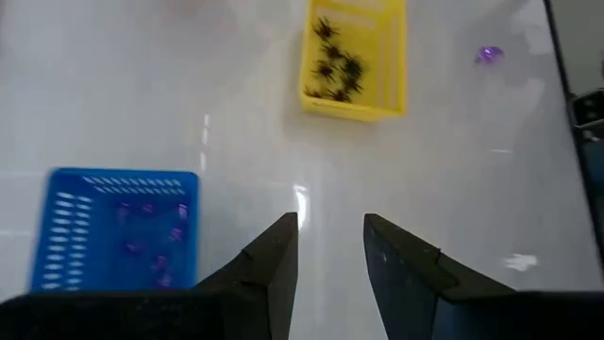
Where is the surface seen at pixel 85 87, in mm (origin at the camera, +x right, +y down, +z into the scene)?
(-224, -88, 309)

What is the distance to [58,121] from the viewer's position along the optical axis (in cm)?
29.7

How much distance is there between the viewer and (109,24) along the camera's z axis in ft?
1.075

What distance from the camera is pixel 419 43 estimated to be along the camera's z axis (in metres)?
0.411

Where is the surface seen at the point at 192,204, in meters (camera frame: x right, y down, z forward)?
(-0.095, 0.027, 0.261)

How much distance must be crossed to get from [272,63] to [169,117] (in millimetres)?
131

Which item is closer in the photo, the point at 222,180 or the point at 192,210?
the point at 192,210

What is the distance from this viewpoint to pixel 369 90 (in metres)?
0.372

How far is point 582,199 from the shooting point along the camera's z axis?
1.369 ft

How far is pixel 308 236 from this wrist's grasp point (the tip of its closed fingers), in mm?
223

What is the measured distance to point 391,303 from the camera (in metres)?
0.081

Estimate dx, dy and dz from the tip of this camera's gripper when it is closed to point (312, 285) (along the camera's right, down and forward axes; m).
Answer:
(-0.002, 0.098, 0.209)

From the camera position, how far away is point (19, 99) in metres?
0.294

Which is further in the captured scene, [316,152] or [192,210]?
[316,152]

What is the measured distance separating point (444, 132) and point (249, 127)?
245 mm

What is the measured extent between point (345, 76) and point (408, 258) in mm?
330

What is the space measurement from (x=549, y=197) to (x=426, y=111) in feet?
0.678

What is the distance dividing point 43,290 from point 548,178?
56.6 cm

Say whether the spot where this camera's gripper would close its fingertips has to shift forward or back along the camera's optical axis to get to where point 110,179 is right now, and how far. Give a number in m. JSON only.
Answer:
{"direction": "forward", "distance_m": 0.148}

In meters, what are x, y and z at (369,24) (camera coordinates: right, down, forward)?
(0.081, -0.187, 0.381)

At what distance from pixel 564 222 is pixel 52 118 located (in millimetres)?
616

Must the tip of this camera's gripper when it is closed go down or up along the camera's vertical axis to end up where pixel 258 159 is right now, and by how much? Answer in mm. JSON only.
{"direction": "up", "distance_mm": 34}

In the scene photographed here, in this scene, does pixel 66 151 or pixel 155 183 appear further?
pixel 66 151

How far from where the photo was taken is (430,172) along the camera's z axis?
0.375m

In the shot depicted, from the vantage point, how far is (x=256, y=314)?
0.160 ft
